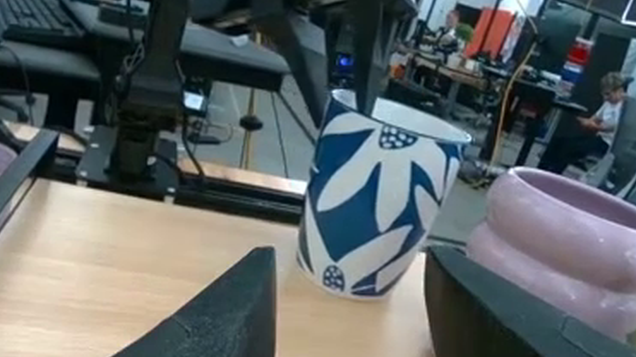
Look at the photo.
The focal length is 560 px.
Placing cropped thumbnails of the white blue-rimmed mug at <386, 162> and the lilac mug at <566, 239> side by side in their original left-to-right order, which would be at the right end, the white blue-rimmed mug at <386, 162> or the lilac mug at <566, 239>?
the lilac mug
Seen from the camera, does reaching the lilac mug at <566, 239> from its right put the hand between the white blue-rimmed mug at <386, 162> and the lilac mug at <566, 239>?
no
